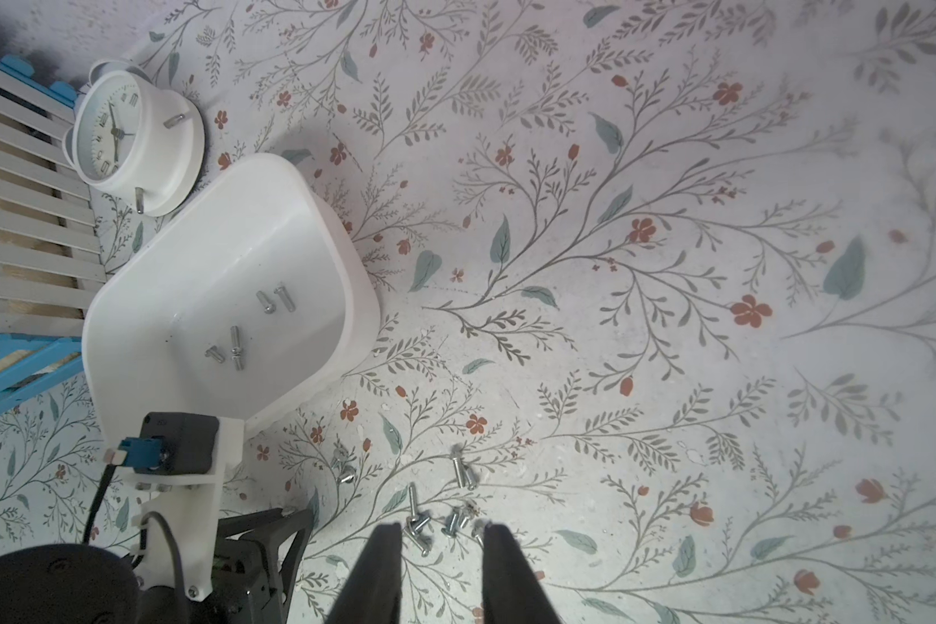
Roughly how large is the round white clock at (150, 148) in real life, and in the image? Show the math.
True size ≈ 12.5 cm
Endpoints: (76, 107), (198, 175)
Size in the image = √((198 - 76)² + (175 - 107)²) = 140 px
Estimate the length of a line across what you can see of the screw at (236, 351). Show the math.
True size ≈ 3.8 cm
Endpoints: (234, 326), (238, 370)
Size in the image = √((238 - 234)² + (370 - 326)²) = 44 px
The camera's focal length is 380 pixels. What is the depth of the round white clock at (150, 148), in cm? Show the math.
Distance from the camera = focal length · true size / size in the image = 380 · 12.5 / 140 = 33.9 cm
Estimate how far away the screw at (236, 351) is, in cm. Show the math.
Distance from the camera = focal length · true size / size in the image = 380 · 3.8 / 44 = 32.8 cm
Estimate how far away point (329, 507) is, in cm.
31.0
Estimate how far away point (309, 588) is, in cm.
31.2
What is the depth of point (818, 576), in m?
0.209
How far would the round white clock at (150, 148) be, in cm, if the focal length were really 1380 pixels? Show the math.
Distance from the camera = focal length · true size / size in the image = 1380 · 12.5 / 140 = 123.2 cm
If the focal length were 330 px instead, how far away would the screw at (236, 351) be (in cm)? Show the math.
Distance from the camera = focal length · true size / size in the image = 330 · 3.8 / 44 = 28.5 cm
